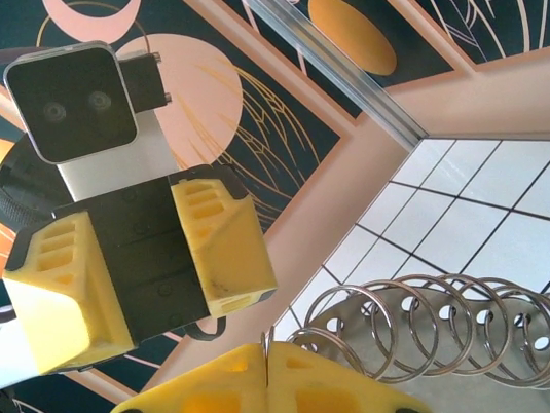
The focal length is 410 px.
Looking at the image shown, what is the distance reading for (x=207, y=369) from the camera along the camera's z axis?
0.076 metres

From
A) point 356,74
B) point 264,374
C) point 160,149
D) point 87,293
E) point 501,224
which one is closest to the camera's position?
point 264,374

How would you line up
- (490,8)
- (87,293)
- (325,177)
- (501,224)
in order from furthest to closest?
(325,177), (501,224), (490,8), (87,293)

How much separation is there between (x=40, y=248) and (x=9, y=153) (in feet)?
0.436

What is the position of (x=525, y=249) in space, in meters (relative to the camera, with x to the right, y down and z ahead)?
(0.257, 0.044, 0.422)

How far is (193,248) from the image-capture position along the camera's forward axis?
0.376ft

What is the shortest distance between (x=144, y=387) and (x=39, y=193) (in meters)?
0.695

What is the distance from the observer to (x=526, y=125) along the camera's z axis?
0.538 m

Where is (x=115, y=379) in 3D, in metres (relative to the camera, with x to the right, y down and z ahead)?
(-0.319, 0.347, 0.789)

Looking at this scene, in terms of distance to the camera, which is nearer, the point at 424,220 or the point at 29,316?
the point at 29,316

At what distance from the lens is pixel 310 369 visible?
3.00 inches

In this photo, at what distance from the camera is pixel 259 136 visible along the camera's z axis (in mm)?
770

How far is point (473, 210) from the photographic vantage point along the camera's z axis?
0.526 meters

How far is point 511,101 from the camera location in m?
0.527

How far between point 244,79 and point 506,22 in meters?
0.439

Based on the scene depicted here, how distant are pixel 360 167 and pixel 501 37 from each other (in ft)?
1.289

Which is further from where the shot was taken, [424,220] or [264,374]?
[424,220]

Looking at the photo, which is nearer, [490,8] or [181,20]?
[490,8]

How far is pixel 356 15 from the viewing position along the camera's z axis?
23.70 inches

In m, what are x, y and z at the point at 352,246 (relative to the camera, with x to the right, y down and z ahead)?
(0.136, 0.070, 0.724)

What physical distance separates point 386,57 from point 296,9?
0.602ft

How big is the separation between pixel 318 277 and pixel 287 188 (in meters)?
0.182

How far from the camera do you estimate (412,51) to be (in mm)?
583
